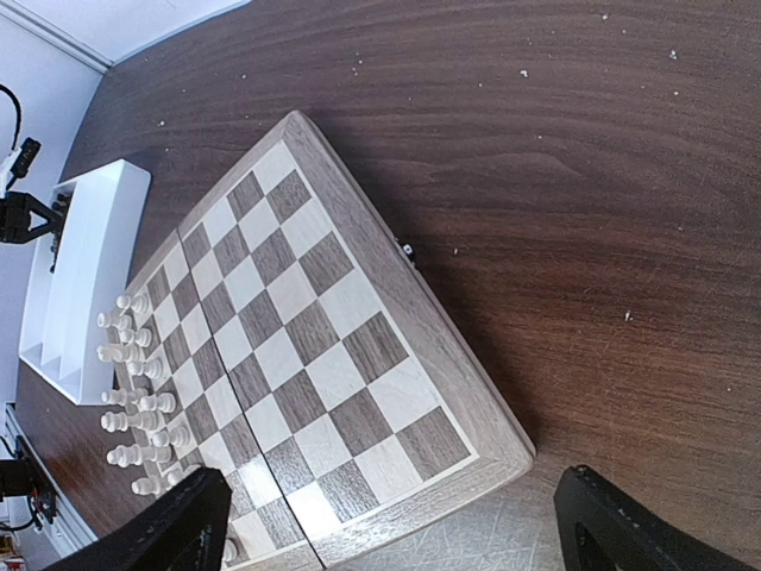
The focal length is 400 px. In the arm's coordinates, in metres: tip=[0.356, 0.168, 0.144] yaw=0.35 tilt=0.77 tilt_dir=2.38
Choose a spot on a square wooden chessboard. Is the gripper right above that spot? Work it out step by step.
Square wooden chessboard: at (352, 422)
Going straight down, the gripper lands at: (480, 442)
Offset right in the picture ≈ -0.071 m
Offset up in the picture ≈ 0.010 m
Picture right, in the arm's axes = (cos(yaw), sin(yaw)) = (cos(0.35), sin(0.35)) = (0.939, 0.343)
Picture up, in the arm's axes = (-sin(yaw), cos(yaw)) = (-0.343, 0.939)
Move = offset right · picture right + offset up · picture up = -0.071 · (0.939, 0.343) + 0.010 · (-0.343, 0.939) = (-0.070, -0.015) m
Goal = tip + move = (0.356, 0.168) + (-0.070, -0.015) = (0.286, 0.153) m
Length of the move = √((-0.070)² + (-0.015)²) = 0.072 m
Lined up (within 0.02 m)? 0.072 ≥ 0.02, so no
